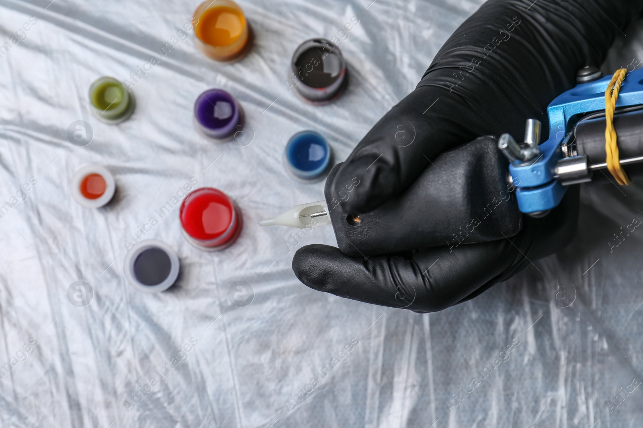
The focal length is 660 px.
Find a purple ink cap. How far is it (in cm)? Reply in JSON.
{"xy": [217, 113], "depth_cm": 23.1}
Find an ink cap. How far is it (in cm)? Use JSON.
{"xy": [318, 70], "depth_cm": 23.1}
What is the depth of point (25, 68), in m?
0.241
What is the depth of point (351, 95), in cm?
23.4
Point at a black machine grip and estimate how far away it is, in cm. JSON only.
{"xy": [434, 205], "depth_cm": 17.7}
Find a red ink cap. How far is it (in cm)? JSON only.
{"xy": [210, 219], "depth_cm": 22.8}
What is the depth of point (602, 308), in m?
0.216
